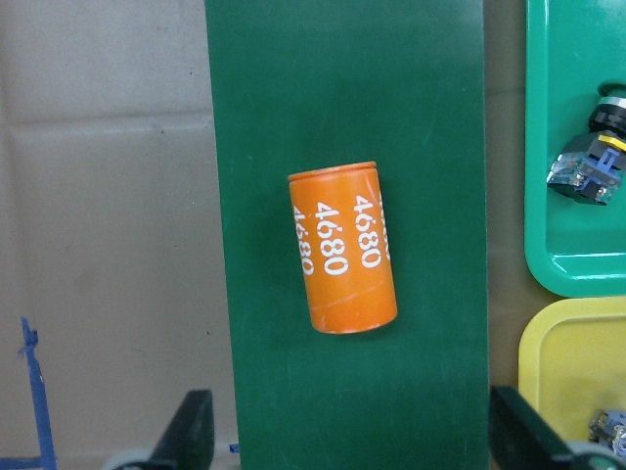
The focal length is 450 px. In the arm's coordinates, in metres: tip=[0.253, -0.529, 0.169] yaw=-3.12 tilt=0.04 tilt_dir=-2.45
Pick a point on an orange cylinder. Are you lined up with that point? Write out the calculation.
Orange cylinder: at (337, 200)
Spot straight below the gripper: (325, 298)
Error right in the image ~ 0.002 m
Error up in the image ~ 0.072 m
Image right, in the arm's axes = (cos(yaw), sin(yaw)) = (cos(-3.12), sin(-3.12)) = (-1.000, -0.022)
Image up, in the arm's axes = (-sin(yaw), cos(yaw)) = (0.022, -1.000)
Move = error right * image right + error up * image up = 0.002 * (-1.000, -0.022) + 0.072 * (0.022, -1.000) = (0.000, -0.072) m
Target = tip + move = (0.253, -0.529) + (0.000, -0.072) = (0.253, -0.601) m
Distance to move = sqrt(0.000**2 + (-0.072)**2) = 0.072 m
Lined up (within 0.02 m)? 0.072 >= 0.02, so no
